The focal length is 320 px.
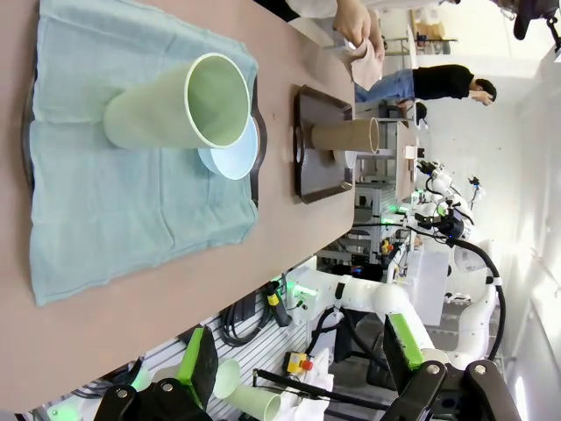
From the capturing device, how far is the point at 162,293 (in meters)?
0.430

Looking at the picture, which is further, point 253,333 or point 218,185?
point 253,333

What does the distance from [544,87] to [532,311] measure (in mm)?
3152

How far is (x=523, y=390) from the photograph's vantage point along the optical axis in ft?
9.795

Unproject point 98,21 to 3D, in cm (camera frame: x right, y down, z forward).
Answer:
(-21.1, -23.1, 25.8)

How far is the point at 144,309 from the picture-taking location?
1.312 feet

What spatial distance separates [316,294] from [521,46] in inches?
190.72

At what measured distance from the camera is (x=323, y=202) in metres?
0.920

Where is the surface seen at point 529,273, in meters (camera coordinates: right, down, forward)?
(3.495, 0.659, 3.582)

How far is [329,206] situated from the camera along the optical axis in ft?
3.156

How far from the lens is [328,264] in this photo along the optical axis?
3090 mm

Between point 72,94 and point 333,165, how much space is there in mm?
772

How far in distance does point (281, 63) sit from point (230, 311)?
2.029 ft

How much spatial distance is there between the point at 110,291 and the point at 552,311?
4372mm

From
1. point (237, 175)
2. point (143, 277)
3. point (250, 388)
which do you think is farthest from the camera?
point (250, 388)

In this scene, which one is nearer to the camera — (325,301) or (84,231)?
(84,231)

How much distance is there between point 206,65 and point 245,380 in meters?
0.903

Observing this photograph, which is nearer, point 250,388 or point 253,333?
point 250,388

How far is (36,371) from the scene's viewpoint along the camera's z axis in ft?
0.825

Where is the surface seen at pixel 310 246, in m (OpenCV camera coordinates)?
(0.069, 0.054, 0.870)

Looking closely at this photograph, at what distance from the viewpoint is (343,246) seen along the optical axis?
123.37 inches

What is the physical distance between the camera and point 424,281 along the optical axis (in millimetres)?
2416

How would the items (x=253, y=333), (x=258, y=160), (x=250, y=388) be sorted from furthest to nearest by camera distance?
(x=253, y=333) > (x=250, y=388) > (x=258, y=160)
